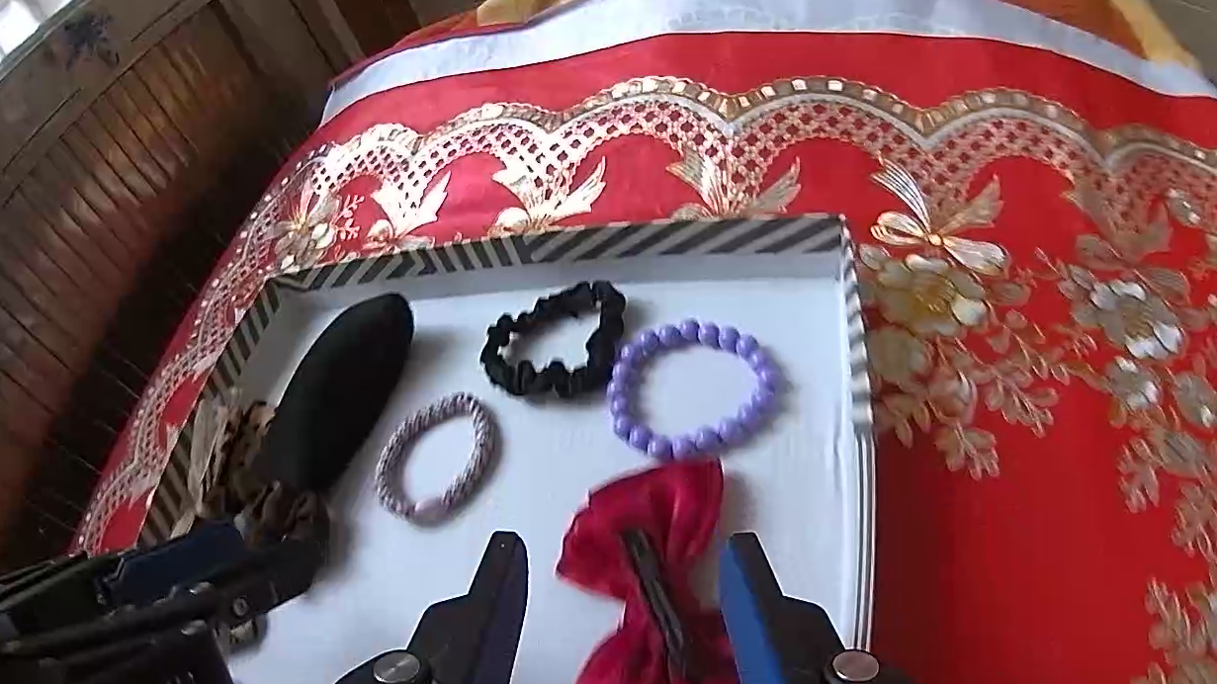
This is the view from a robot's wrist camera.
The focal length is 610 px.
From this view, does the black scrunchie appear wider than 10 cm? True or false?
False

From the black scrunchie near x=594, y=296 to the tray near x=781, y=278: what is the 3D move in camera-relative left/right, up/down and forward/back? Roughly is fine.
8 cm to the right, 1 cm up and 1 cm back

